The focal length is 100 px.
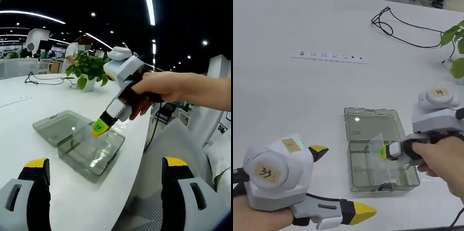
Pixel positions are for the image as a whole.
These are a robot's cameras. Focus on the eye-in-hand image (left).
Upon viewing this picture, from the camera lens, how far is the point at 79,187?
6.39 inches

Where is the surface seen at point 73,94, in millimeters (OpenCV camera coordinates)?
(-266, -138, 597)

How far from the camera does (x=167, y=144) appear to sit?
0.289 m

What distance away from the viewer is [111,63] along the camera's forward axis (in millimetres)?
188

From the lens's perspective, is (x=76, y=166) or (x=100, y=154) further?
(x=100, y=154)

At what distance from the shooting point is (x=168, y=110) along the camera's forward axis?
2.783 metres

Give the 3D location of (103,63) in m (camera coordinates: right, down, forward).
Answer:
(-0.079, -0.369, 0.646)

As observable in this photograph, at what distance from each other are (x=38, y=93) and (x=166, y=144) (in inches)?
26.17

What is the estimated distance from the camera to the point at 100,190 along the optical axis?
0.563 ft

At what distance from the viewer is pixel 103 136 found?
323 millimetres

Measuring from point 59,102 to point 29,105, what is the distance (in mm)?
156

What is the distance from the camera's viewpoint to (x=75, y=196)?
13.9cm

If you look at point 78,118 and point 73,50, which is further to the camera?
point 73,50

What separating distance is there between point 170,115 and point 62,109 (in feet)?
10.106

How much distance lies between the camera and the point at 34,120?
271 millimetres

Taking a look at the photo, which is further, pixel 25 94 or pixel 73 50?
pixel 73 50

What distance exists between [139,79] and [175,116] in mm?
2631
